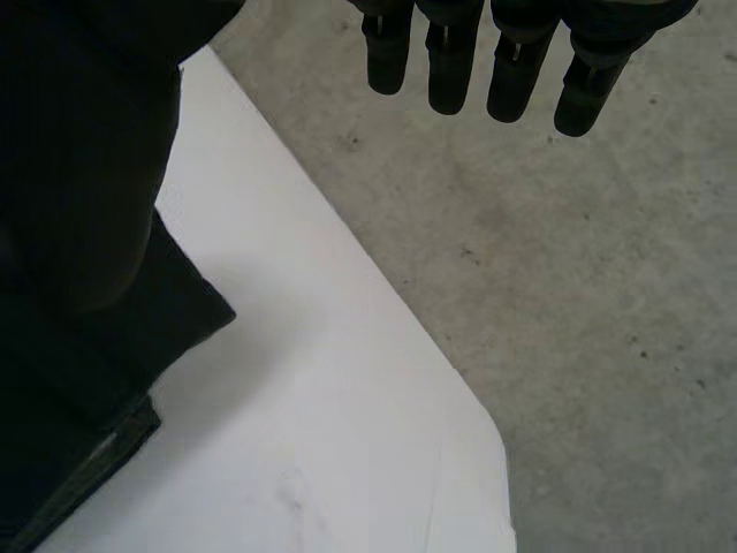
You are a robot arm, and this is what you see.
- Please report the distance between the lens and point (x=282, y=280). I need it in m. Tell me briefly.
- Point (x=282, y=280) is at a depth of 0.383 m.
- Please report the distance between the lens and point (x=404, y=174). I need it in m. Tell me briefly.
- Point (x=404, y=174) is at a depth of 0.577 m.
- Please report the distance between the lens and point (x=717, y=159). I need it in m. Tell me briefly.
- Point (x=717, y=159) is at a depth of 0.489 m.
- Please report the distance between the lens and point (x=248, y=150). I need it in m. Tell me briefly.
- Point (x=248, y=150) is at a depth of 0.489 m.
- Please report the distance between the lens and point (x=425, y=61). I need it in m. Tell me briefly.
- Point (x=425, y=61) is at a depth of 0.535 m.
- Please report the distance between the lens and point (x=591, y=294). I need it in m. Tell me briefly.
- Point (x=591, y=294) is at a depth of 0.558 m.
